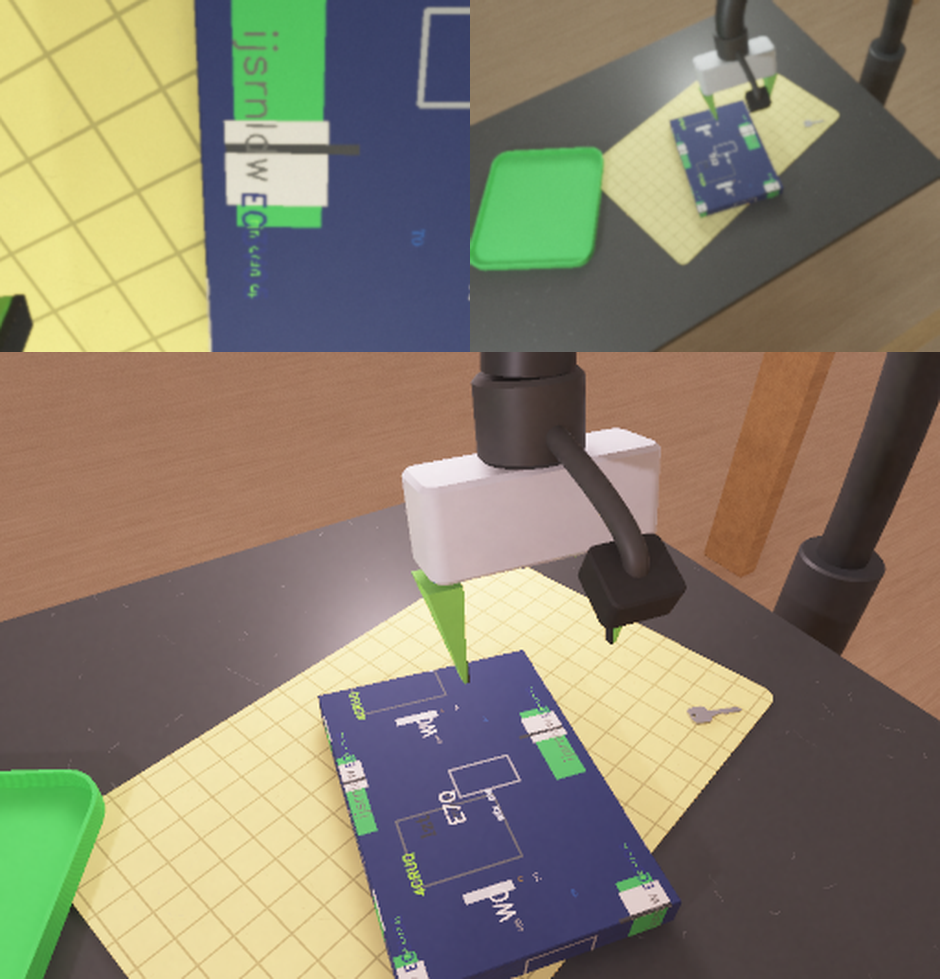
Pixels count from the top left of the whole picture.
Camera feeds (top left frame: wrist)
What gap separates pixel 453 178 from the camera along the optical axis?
198mm

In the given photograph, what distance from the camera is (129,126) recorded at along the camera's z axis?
0.230 m

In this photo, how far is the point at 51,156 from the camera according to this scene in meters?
0.237

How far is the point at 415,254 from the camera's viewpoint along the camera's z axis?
0.685ft

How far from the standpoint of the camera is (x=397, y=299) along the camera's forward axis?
0.706ft

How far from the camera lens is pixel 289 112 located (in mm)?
195
